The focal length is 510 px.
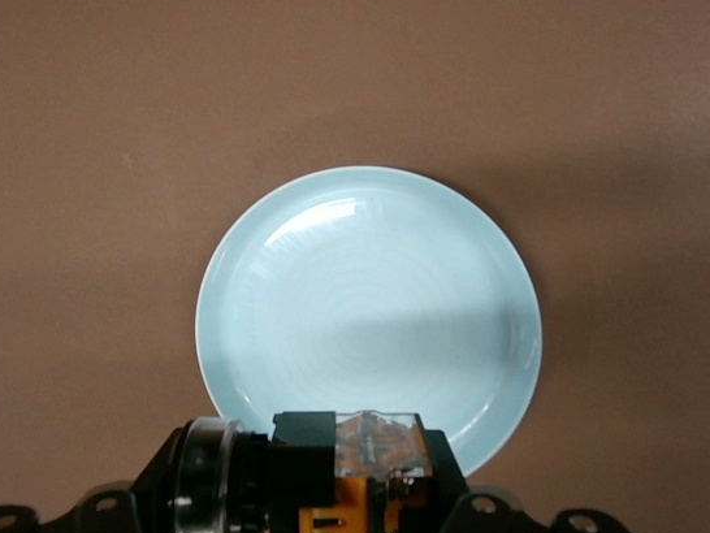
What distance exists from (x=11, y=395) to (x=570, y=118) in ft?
1.243

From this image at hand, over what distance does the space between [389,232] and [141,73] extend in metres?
0.167

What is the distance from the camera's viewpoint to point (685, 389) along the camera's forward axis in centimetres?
27.1

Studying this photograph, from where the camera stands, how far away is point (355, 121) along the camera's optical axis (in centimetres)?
27.2

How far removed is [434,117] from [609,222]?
10.5cm

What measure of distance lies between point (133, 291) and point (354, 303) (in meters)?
0.136

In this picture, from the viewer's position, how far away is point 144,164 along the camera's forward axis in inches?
11.37

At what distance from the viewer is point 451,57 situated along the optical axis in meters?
0.262

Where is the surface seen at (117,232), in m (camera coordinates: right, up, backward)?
(-0.142, 0.021, -0.297)

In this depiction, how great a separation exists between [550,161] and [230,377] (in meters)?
0.211

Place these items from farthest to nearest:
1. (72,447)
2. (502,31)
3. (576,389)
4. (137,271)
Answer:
(72,447) → (137,271) → (576,389) → (502,31)

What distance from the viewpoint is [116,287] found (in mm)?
302

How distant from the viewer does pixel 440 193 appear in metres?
0.256

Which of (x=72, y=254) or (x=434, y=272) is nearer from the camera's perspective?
(x=434, y=272)

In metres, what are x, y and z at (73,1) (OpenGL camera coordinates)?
(-0.159, 0.150, -0.281)

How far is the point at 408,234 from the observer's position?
27.0cm

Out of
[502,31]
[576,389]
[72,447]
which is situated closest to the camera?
[502,31]

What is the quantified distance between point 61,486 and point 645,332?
1.227 feet

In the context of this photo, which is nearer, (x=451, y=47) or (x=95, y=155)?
(x=451, y=47)

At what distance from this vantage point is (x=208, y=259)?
0.292 metres

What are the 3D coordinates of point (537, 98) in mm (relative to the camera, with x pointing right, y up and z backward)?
(93, 86, -260)

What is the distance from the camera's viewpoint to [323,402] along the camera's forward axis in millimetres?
290

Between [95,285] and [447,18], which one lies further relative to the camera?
[95,285]
